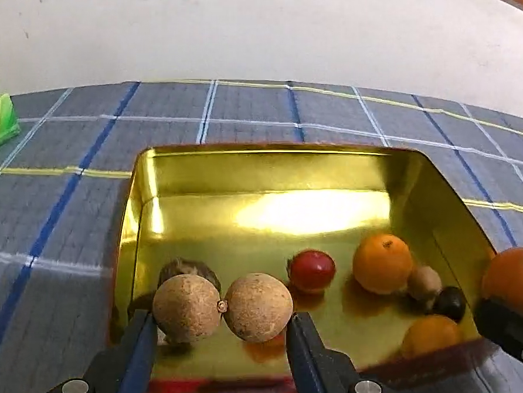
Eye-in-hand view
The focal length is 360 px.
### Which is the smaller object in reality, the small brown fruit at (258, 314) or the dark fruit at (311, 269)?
small brown fruit

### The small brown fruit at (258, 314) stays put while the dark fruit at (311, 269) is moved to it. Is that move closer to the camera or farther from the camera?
closer

